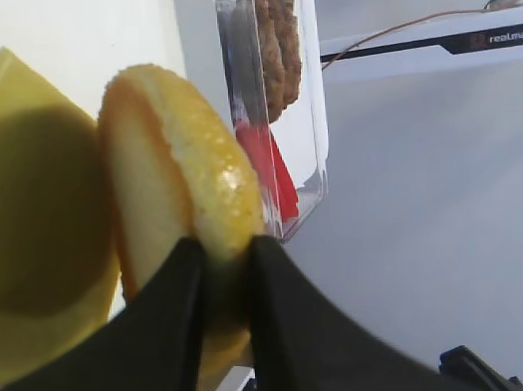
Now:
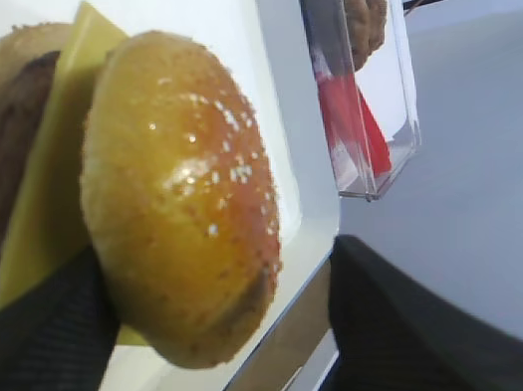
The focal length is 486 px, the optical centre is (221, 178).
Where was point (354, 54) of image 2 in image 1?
[269, 108]
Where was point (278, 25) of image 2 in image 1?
[201, 73]
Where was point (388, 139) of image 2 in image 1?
[297, 186]
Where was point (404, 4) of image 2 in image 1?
[324, 57]
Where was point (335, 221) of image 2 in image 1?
hidden
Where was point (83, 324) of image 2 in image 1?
on the gripper
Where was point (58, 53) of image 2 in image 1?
out of view
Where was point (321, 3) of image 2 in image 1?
[242, 58]
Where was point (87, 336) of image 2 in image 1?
on the gripper
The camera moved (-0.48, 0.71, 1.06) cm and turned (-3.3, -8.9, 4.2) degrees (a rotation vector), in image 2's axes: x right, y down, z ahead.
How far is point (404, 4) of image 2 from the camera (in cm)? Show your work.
Same point in image 1: (324, 57)
Lens distortion: small
With the camera's turn undone = (324, 57) rotated by (3.3, 8.9, -4.2) degrees = (398, 10)
Shift in x = 398 - 404 = -6 px, too small to triangulate
Depth ~ 103.3 cm
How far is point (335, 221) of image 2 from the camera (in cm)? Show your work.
Same point in image 1: hidden, so can't triangulate
Depth ~ 33.2 cm
